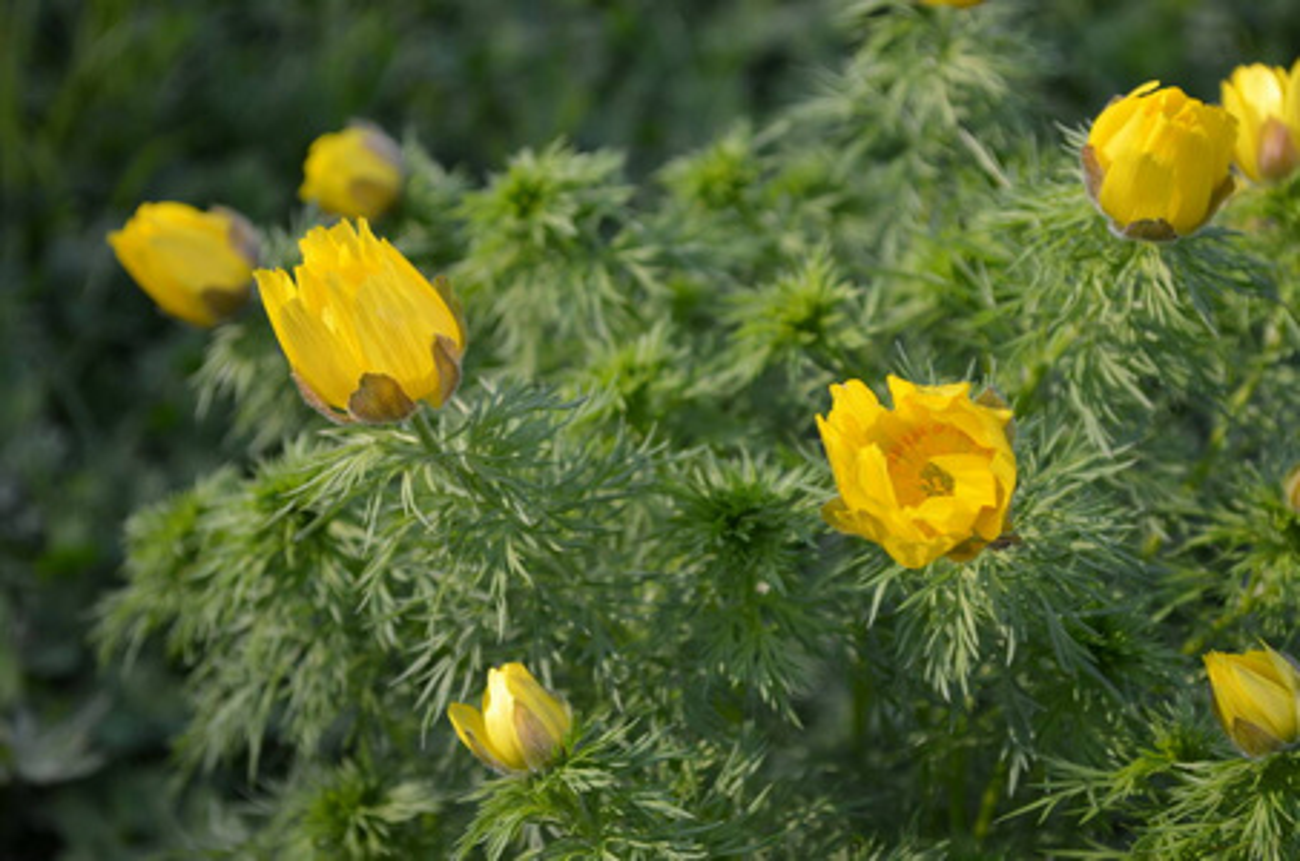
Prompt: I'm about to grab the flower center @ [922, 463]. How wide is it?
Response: 0.017 meters

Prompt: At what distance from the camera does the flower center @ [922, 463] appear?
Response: 0.465 meters

